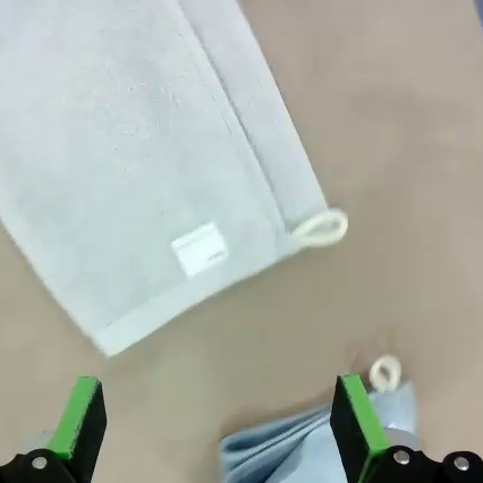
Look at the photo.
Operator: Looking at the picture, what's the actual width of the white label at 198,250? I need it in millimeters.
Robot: 33 mm.
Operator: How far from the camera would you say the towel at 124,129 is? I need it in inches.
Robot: 9.3 in.
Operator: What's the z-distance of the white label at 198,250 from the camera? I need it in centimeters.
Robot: 26.9 cm.
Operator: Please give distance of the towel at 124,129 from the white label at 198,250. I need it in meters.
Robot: 0.091 m.
